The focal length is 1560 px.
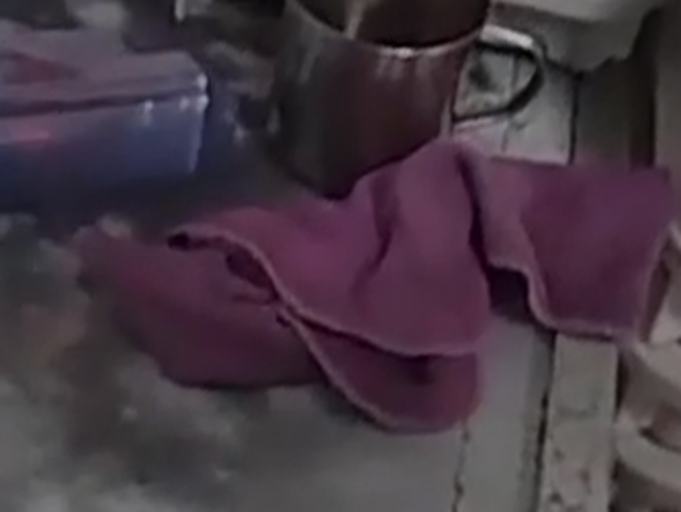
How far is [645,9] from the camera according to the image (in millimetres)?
690

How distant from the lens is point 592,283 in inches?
25.07

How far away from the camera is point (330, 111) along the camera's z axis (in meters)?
0.64

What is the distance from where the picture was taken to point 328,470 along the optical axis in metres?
0.55

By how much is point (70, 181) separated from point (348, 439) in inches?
6.13

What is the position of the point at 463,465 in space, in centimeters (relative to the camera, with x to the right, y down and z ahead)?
(4.4, 7.6, 56.6)

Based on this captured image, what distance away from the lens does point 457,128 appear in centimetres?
67.8

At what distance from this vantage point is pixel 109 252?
60.4 centimetres

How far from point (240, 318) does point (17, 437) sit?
3.73 inches

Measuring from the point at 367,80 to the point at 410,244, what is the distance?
69 millimetres

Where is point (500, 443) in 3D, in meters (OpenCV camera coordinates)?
(0.058, 0.069, 0.579)

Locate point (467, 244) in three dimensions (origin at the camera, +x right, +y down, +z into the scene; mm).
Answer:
(48, -4, 607)

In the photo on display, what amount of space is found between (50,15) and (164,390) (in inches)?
9.31

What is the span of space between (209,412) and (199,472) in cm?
2.7

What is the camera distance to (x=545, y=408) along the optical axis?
23.36 inches

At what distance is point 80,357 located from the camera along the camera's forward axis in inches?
22.68

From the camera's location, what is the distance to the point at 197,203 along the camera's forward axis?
2.047 ft
